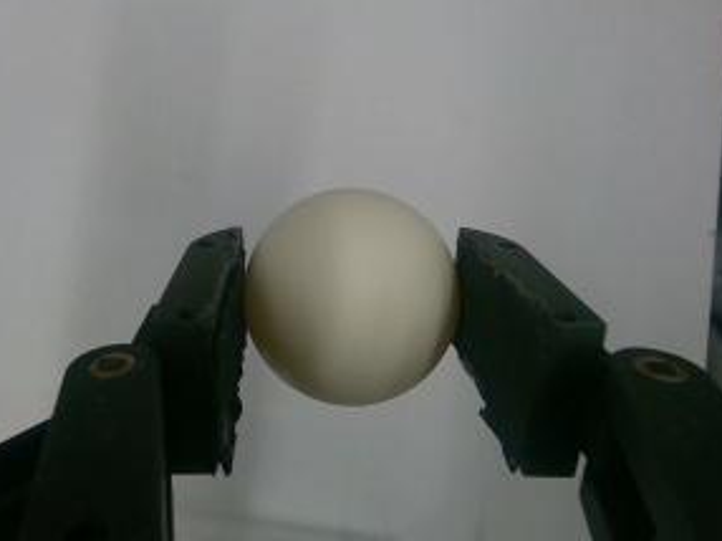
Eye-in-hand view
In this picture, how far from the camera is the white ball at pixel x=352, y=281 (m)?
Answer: Looks like 0.080 m.
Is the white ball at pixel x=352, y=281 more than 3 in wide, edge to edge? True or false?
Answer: False.
